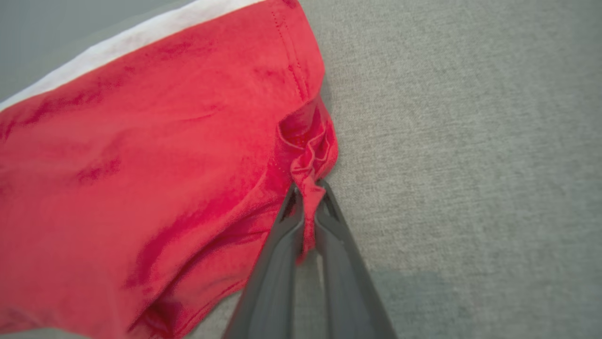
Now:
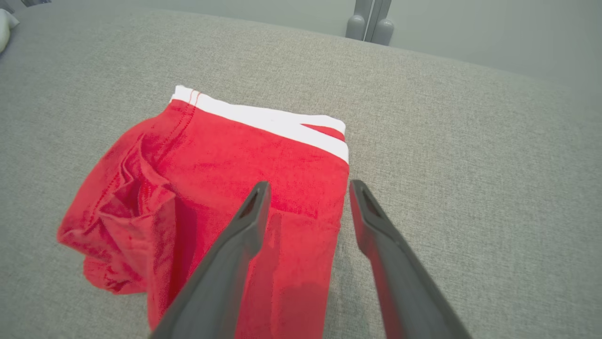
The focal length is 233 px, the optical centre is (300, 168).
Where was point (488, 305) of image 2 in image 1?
[520, 183]
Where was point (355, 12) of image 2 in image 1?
out of view
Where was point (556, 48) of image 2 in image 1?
out of view
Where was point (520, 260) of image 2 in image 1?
[544, 98]
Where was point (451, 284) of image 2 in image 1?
[441, 175]
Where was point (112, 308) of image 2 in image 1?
out of view
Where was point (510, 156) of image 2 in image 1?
out of view
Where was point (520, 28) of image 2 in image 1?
out of view
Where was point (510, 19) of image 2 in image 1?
out of view
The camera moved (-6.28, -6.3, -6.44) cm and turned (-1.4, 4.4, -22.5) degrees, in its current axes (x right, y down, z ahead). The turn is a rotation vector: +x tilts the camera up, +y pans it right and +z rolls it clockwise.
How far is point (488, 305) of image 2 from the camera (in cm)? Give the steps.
Match in image 1: (520, 183)
Lens distortion: too large to triangulate
Estimated depth ≈ 16.1 cm
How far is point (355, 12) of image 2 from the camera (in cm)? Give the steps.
Match in image 1: out of view, so can't triangulate
Estimated depth ≈ 52.0 cm
